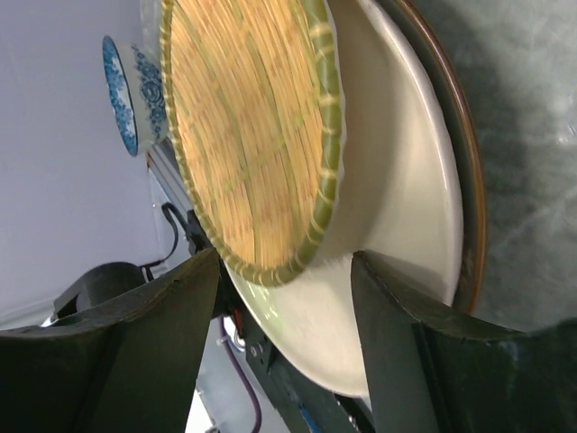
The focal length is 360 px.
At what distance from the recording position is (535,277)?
0.120 meters

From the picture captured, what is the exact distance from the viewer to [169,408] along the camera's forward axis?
0.307 ft

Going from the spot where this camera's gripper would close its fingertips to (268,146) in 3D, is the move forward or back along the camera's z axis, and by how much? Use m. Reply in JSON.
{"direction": "forward", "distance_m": 0.022}

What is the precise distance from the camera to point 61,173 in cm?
50.6

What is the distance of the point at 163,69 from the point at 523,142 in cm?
20.9

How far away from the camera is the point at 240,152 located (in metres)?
0.199

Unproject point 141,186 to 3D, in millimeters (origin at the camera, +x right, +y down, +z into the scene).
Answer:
(-258, -48, 593)

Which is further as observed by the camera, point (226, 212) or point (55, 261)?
point (55, 261)

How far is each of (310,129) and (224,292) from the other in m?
0.262

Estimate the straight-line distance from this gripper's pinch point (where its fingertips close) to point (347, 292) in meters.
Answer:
0.039

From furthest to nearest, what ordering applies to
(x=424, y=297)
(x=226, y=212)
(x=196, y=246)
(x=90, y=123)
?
(x=90, y=123) > (x=196, y=246) > (x=226, y=212) > (x=424, y=297)

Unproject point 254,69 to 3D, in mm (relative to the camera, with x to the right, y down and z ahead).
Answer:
(-19, -68, 165)

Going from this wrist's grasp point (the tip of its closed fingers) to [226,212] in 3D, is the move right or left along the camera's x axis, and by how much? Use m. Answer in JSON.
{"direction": "left", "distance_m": 0.037}

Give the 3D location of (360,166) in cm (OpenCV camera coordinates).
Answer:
(2.5, -1.8, 13.6)

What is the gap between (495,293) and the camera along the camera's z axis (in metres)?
0.134

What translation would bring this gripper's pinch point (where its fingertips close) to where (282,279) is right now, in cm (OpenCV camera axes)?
(0.0, 1.0, 0.9)

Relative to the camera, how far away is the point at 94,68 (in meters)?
0.451

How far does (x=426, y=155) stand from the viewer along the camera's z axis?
109 millimetres

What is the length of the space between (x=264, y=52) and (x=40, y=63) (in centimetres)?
41.0

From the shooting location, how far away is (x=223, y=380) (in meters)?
0.538

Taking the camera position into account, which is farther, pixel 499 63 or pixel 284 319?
pixel 284 319

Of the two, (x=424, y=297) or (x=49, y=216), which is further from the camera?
(x=49, y=216)

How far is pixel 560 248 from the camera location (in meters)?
0.111

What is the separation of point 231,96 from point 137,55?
0.639 ft

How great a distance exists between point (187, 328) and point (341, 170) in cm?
6.8

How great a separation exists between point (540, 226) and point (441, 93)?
0.183ft

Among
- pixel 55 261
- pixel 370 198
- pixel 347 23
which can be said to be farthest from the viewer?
pixel 55 261
